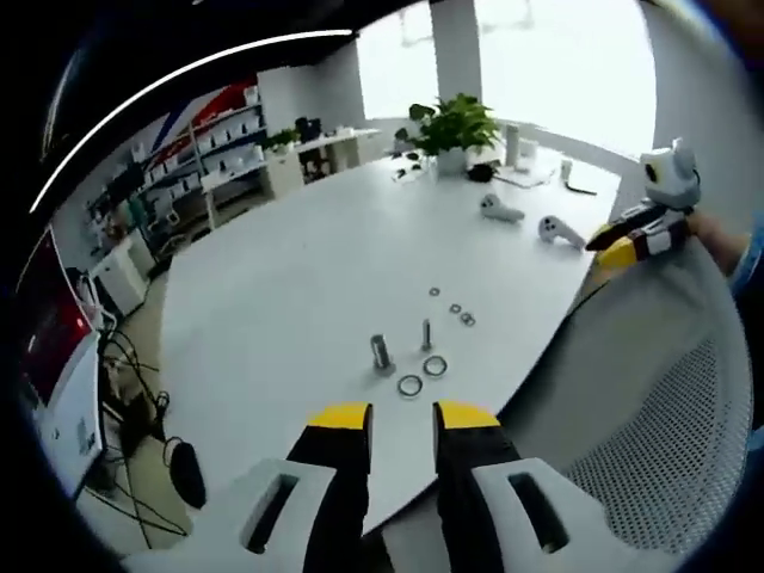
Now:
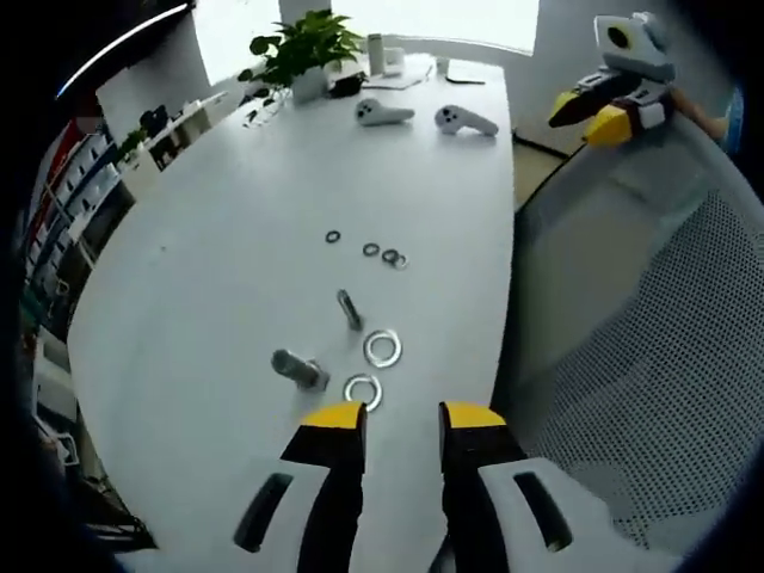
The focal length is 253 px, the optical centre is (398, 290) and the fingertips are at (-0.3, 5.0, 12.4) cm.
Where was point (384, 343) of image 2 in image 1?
[439, 364]
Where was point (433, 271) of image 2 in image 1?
[489, 335]
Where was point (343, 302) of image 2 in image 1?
[425, 327]
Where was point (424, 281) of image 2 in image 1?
[481, 339]
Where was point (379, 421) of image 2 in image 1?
[414, 408]
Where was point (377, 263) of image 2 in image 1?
[456, 318]
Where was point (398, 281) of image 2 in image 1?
[464, 333]
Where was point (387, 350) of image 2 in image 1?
[439, 369]
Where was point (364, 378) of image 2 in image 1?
[415, 379]
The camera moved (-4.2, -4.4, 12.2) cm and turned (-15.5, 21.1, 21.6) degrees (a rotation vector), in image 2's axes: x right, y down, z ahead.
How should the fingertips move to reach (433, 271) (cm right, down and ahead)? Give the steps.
Match in image 1: (489, 335)
Lens distortion: too large to triangulate
Depth by eye ~ 27.3 cm
Right of the camera = (x - centre x) * depth / focal length = (433 - 398) * 27.3 / 253 = 3.8 cm
Down from the camera = (y - centre y) * depth / focal length = (271 - 290) * 27.3 / 253 = -2.1 cm
From the fingertips = (right, down, depth) - fingertips = (3.8, -2.1, 27.3) - (-0.3, 5.0, 12.4) = (4.1, -7.1, 14.9) cm
Would the fingertips close on that exact spot? no
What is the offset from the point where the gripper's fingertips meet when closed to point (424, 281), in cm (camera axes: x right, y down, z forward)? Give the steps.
Match in image 1: (481, 339)
Lens distortion: too large to triangulate
Depth by eye ~ 26.8 cm
Right of the camera = (x - centre x) * depth / focal length = (424 - 398) * 26.8 / 253 = 2.8 cm
Down from the camera = (y - centre y) * depth / focal length = (281 - 290) * 26.8 / 253 = -1.0 cm
From the fingertips = (right, down, depth) - fingertips = (2.8, -1.0, 26.8) - (-0.3, 5.0, 12.4) = (3.1, -6.0, 14.4) cm
Would the fingertips close on that exact spot? no
